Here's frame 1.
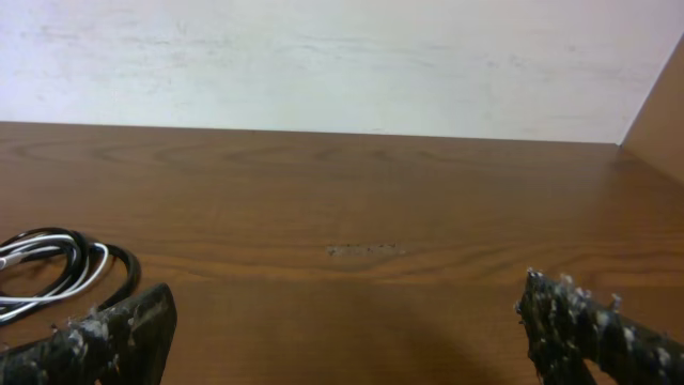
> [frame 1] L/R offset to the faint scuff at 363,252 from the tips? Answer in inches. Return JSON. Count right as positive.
{"right_in": 1.0}
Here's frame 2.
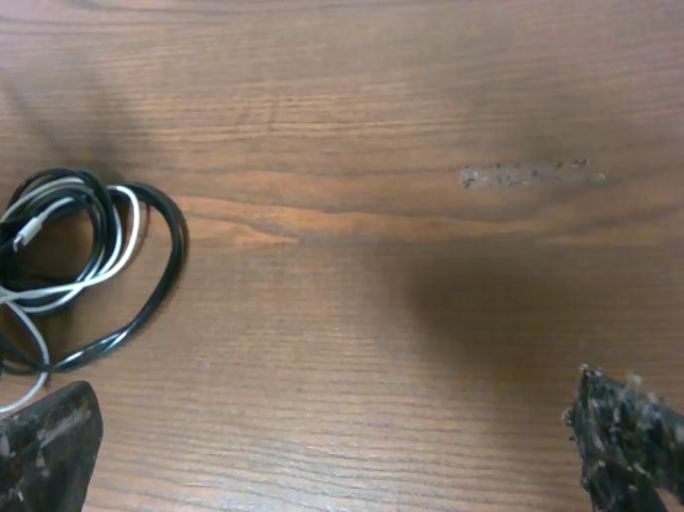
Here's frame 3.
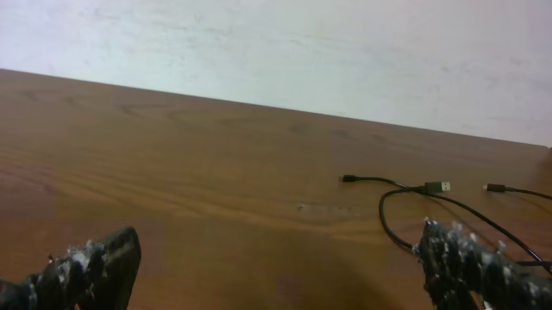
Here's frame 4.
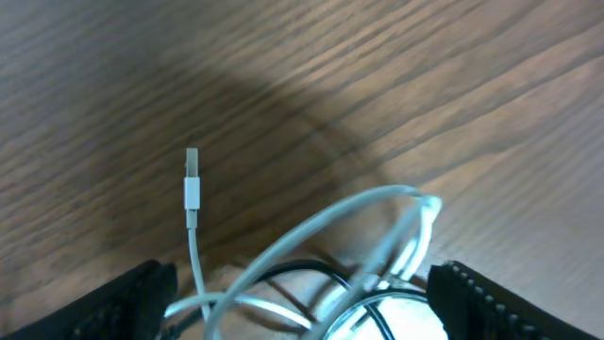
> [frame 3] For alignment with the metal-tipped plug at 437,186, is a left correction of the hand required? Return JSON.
{"answer": false}
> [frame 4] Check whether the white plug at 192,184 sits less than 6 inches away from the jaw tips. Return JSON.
{"answer": true}
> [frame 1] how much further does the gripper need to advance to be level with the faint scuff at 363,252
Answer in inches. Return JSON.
{"answer_in": 9.0}
